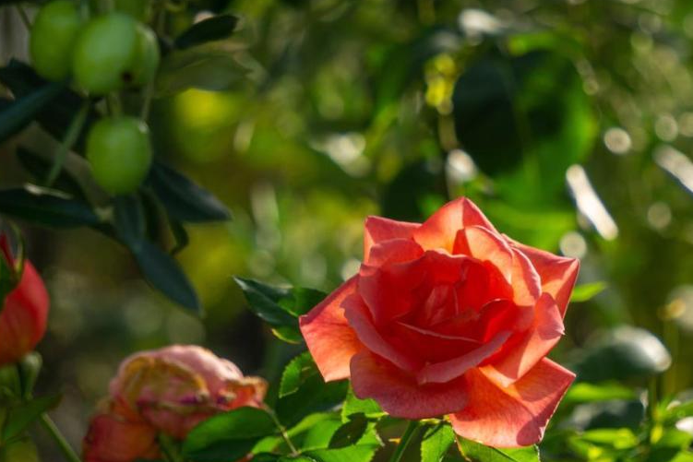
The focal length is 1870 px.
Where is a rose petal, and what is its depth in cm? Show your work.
Pixel: (512, 406)
Endpoints: (454, 430), (572, 379)
Apparent size = sqrt((572 - 454)^2 + (430 - 379)^2) = 129 px
True size: about 3.8 cm
Depth = focal length * true size / apparent size = 1870 * 3.8 / 129 = 55.1 cm
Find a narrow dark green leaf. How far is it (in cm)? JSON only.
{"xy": [41, 206], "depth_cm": 64.7}
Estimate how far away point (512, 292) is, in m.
0.552
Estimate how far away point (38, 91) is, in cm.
63.9
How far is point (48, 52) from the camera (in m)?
0.626
